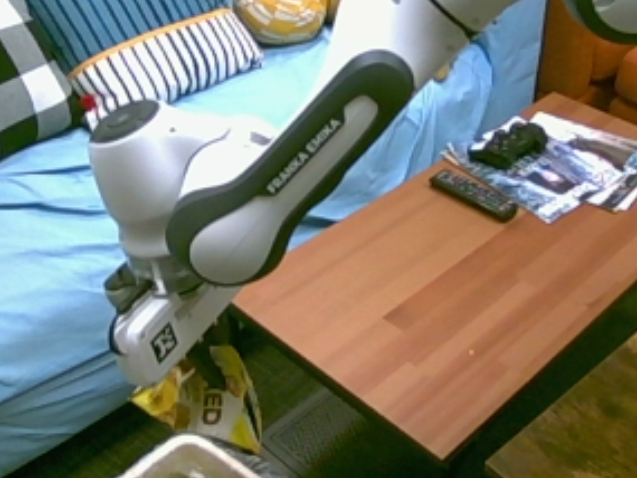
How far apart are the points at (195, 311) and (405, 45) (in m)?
0.375
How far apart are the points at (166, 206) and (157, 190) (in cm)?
1.9
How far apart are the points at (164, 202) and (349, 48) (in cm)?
23.7
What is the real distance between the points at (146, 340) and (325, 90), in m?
0.318
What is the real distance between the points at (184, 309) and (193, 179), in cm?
17.9
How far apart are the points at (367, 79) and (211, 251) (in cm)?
19.3
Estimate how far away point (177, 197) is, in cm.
81.5
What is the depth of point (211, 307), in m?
0.925
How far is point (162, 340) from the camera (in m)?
0.864
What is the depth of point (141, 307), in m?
0.851
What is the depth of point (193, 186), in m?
0.760
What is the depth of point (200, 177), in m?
0.763
